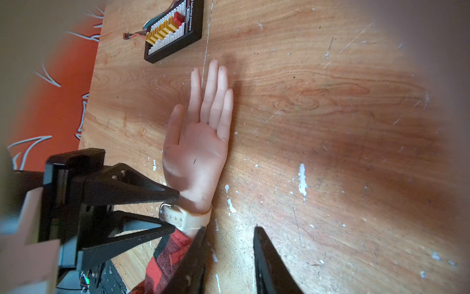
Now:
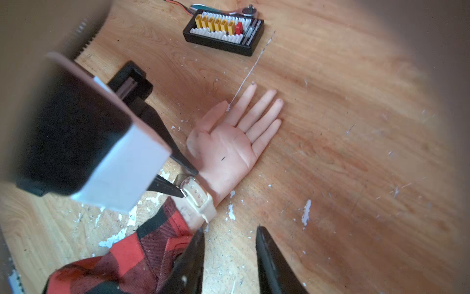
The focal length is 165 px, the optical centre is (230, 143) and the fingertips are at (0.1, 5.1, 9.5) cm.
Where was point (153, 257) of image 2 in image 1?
[167, 271]
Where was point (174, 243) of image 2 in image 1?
[178, 255]
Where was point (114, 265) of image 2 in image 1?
[151, 283]
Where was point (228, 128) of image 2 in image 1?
[192, 127]
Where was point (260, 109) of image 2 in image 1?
[210, 90]
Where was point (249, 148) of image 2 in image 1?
[215, 137]
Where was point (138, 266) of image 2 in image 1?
[161, 281]
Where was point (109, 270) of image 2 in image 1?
[150, 287]
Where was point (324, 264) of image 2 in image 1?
[339, 234]
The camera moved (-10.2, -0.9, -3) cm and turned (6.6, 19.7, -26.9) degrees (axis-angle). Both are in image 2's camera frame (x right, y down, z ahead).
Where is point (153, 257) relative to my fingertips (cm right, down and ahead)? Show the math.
In image 1: (167, 271)
Lens distortion: small
Without the rotation = (167, 271) rotated by (-6.6, -19.7, 26.9) degrees = (-13, 275)
Disparity in x = -13 - 153 = -166 px
Pixels from centre = -13 - 230 = -243 px
Depth = (focal length · move right - pixels from centre · move ahead) / disparity = (165 · (-10.2) - (-243) · (-3)) / (-166) = (-1683 - 729) / (-166) = -2412 / (-166) = 14.5 cm
Right of the camera ≈ -6.7 cm
Down from the camera ≈ 9.4 cm
Offset = (right, down, depth) - fingertips = (-6.7, 9.4, 14.5) - (0.1, 5.1, 9.5) = (-6.8, 4.3, 5.0) cm
Would the fingertips close on that exact spot? no
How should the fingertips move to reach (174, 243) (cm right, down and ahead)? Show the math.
In image 1: (178, 255)
Lens distortion: small
Without the rotation = (178, 255) rotated by (-6.6, -19.7, 26.9) degrees = (22, 255)
Disparity in x = 22 - 174 = -152 px
Pixels from centre = 22 - 230 = -208 px
Depth = (focal length · move right - pixels from centre · move ahead) / disparity = (165 · (-10.2) - (-208) · (-3)) / (-152) = (-1683 - 624) / (-152) = -2307 / (-152) = 15.2 cm
Right of the camera ≈ -5.1 cm
Down from the camera ≈ 8.6 cm
Offset = (right, down, depth) - fingertips = (-5.1, 8.6, 15.2) - (0.1, 5.1, 9.5) = (-5.2, 3.5, 5.7) cm
Would the fingertips close on that exact spot? no
